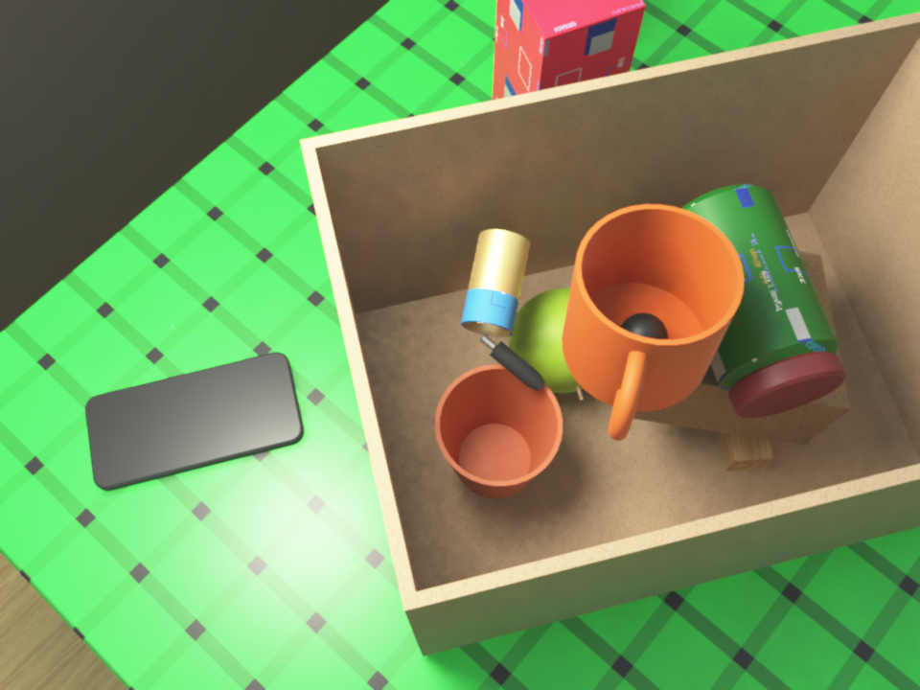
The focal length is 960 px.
Kindly provide the distance between the plug at (514, 363) and the phone at (193, 421). Report lengths in cm. Answer in a sentence.
=> It's about 24.3 cm.
Please identify which of the plug at (514, 363) and point (117, 210) is nearest the camera. Answer in a sentence.
=> The plug at (514, 363) is in front.
From point (393, 148), how far is point (101, 254), in cm? Answer in a sentence.
=> I get 32.1 cm.
Depth estimate for the phone at (193, 421), please. Report lengths in cm. Tell me briefly.
=> Looks like 68.7 cm.
